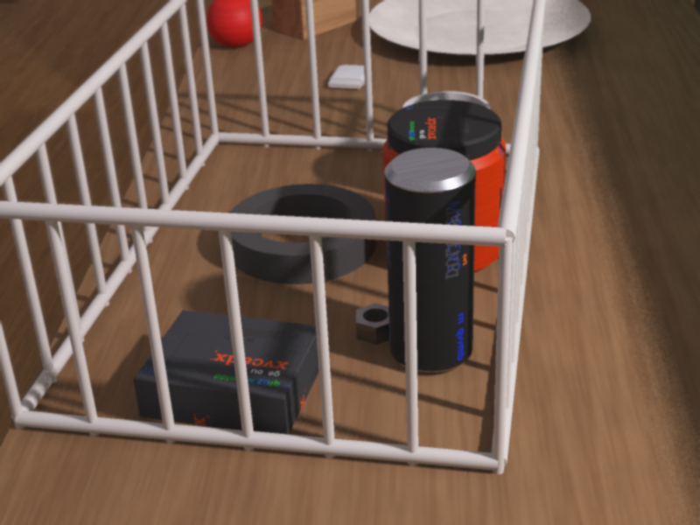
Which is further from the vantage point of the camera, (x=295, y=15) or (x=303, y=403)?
(x=295, y=15)

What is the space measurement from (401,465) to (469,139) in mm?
234

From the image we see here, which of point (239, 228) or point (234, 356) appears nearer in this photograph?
point (239, 228)

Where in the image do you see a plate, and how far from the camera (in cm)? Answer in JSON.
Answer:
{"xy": [461, 24], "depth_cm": 124.7}

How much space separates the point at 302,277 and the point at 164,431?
18.6 cm

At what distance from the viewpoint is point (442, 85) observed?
110.2cm

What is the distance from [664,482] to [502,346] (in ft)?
0.41

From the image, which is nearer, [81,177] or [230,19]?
[81,177]

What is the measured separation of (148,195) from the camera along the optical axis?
3.022 ft

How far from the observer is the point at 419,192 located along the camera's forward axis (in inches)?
24.54

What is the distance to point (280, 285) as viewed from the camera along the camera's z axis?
2.590ft

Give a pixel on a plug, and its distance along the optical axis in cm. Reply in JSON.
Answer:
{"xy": [347, 77], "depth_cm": 110.6}

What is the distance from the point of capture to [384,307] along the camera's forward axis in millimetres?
734

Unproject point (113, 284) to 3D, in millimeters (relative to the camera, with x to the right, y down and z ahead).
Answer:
(-167, 16, 783)

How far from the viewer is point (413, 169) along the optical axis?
638mm

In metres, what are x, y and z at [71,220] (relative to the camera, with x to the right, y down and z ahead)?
(-0.145, -0.022, 0.575)

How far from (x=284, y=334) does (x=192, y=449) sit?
0.09 m

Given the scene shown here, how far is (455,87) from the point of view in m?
1.10

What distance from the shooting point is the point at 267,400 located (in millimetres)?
633
